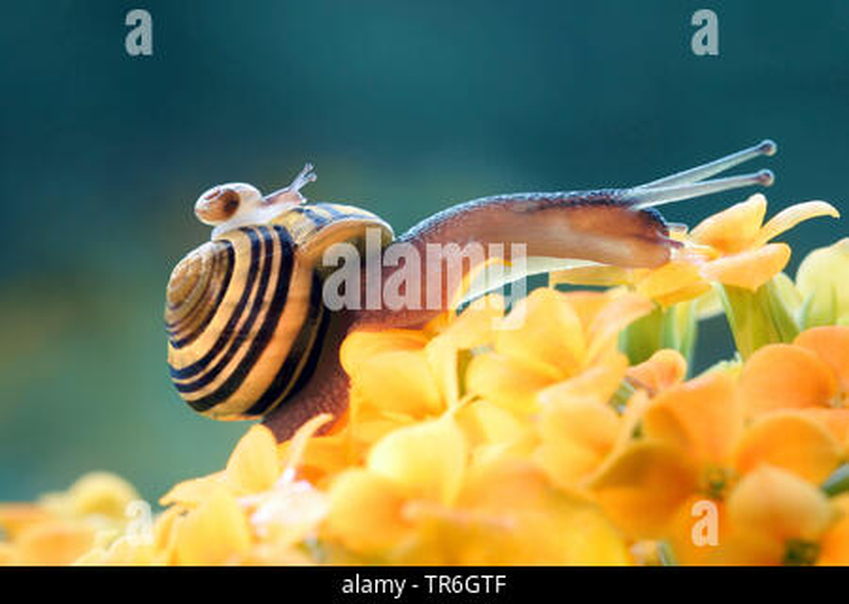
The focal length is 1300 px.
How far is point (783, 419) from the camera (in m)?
0.096
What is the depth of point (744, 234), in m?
0.139
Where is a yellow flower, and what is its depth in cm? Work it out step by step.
Pixel: (702, 459)
Opposite edges: (599, 497), (814, 421)
Apparent size = √((814 − 599)² + (497 − 421)²) = 228 px
Physical size ≈ 1.7 cm
Distance = focal length × physical size / apparent size = 1300 × 1.7 / 228 = 9.7 cm
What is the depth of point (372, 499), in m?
0.097
